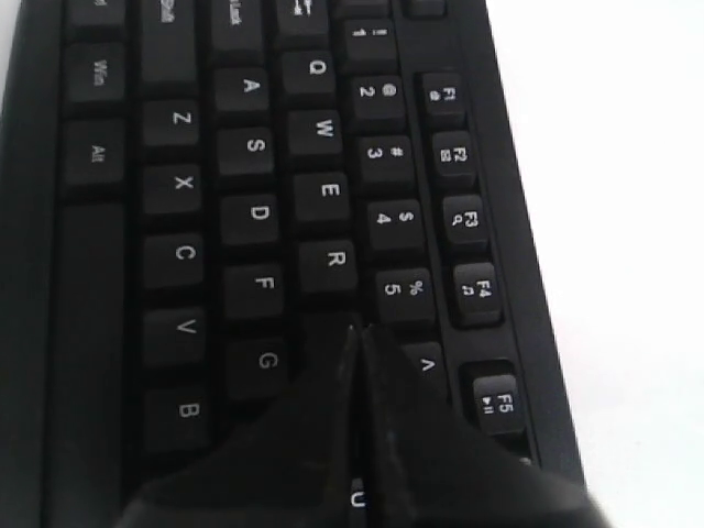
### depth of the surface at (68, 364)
5.0 inches

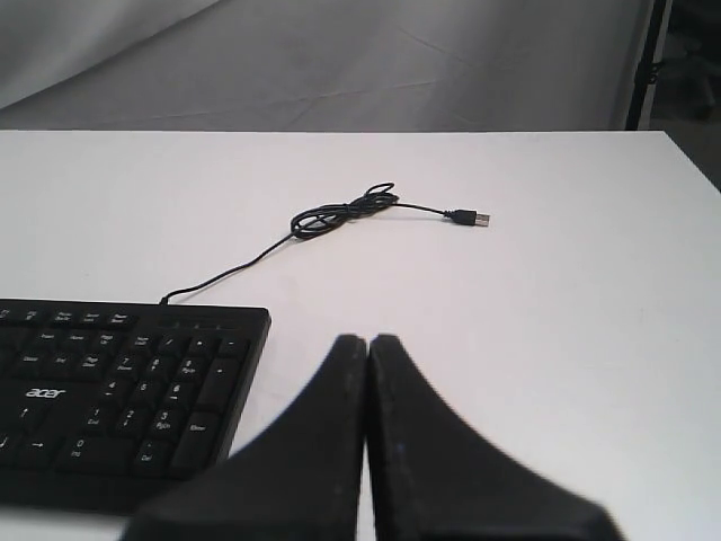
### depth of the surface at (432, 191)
22.2 inches

